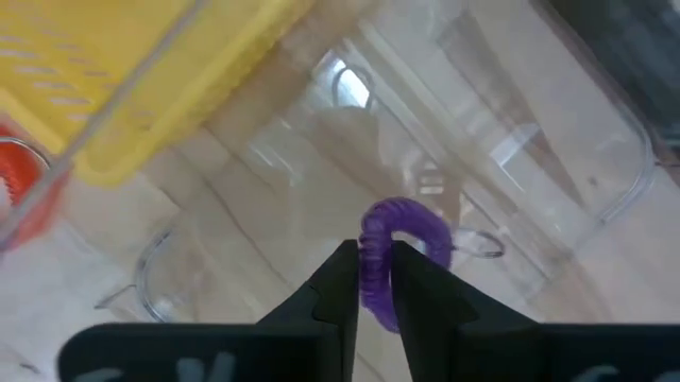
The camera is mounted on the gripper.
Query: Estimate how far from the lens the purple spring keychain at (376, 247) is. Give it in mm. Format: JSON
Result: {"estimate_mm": 107}
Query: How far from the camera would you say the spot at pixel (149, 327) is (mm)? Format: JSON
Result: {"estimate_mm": 36}
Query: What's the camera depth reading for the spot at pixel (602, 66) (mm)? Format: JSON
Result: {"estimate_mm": 152}
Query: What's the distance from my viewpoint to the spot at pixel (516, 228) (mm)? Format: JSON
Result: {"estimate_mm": 164}
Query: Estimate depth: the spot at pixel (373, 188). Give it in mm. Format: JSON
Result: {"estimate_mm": 161}
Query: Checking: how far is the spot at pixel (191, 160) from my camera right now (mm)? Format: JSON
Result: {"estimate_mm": 159}
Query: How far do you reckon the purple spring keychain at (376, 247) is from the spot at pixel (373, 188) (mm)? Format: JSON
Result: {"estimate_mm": 57}
